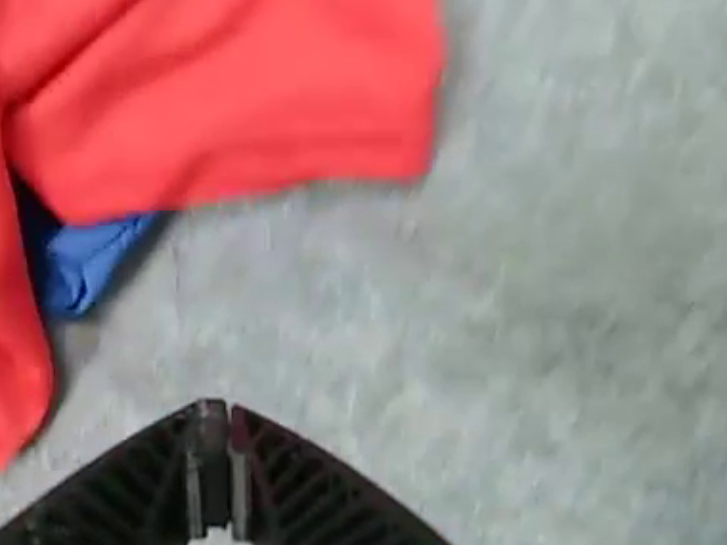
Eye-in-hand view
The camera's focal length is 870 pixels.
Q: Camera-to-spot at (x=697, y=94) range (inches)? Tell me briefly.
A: Close to 9.8 inches.
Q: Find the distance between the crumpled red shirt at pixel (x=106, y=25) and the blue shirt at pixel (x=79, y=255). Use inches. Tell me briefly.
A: 2.3 inches
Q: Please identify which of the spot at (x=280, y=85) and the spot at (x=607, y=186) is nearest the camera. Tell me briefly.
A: Going with the spot at (x=280, y=85).
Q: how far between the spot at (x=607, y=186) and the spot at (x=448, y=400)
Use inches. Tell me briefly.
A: The distance is about 2.9 inches.
